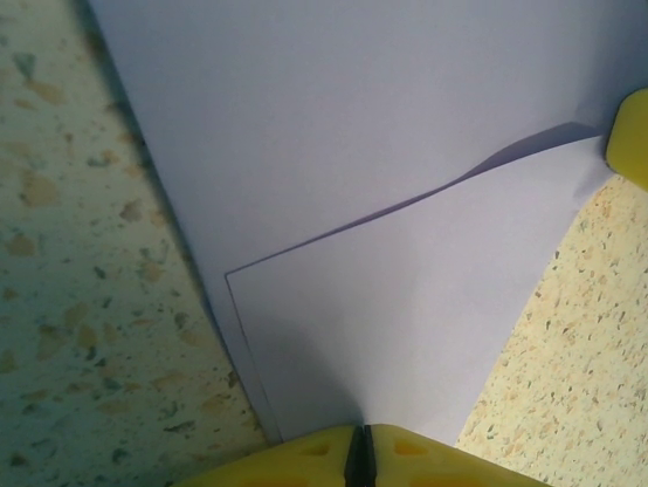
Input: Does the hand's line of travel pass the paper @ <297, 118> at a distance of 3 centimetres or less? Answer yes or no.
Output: No
